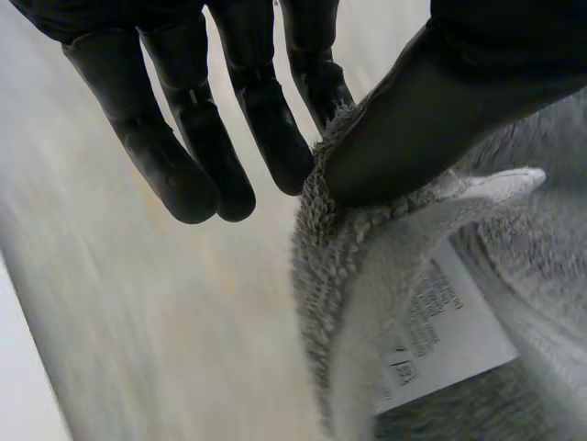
[request] Please report the distance between the lens and the spot at (271, 254).
[reply] Approximately 53.6 cm.
[request] Please report the distance between the lens and the spot at (80, 348).
[reply] Approximately 49.6 cm.
[request] Please report the distance between the lens and the spot at (6, 121).
[reply] Approximately 53.5 cm.
[request] Please report the distance between the lens and the spot at (55, 72).
[reply] Approximately 55.1 cm.
